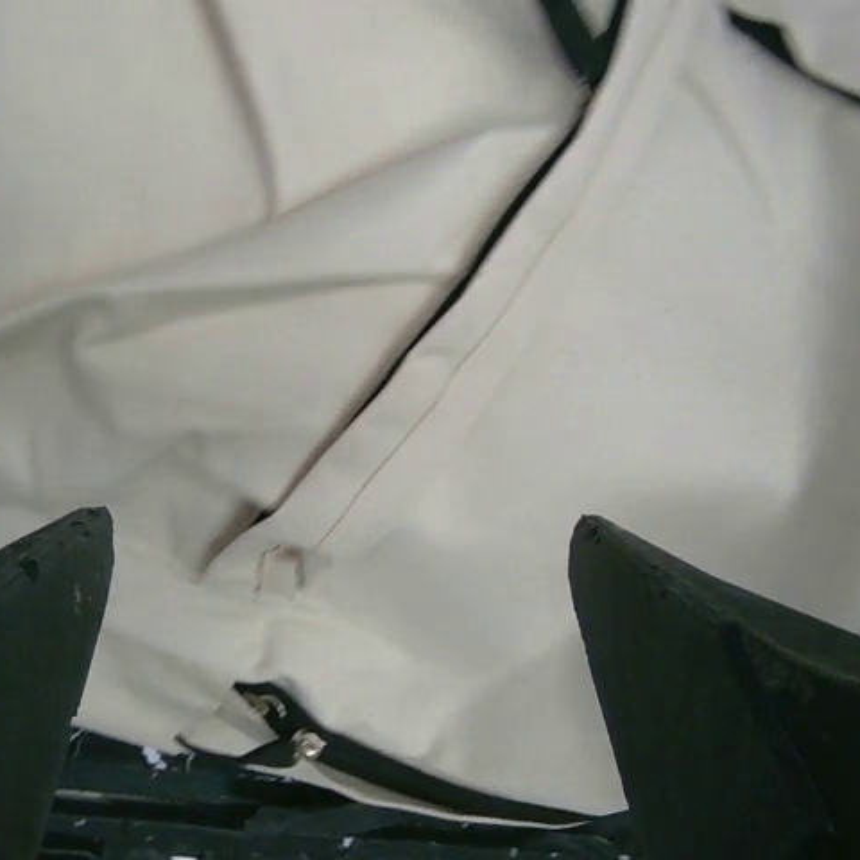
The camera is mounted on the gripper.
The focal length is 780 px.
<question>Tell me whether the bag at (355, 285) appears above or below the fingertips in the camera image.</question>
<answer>above</answer>
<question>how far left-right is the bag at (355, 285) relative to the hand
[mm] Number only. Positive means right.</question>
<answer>4</answer>
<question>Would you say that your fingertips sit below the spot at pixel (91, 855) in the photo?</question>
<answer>no</answer>
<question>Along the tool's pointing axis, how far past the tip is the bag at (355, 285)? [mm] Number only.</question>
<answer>102</answer>
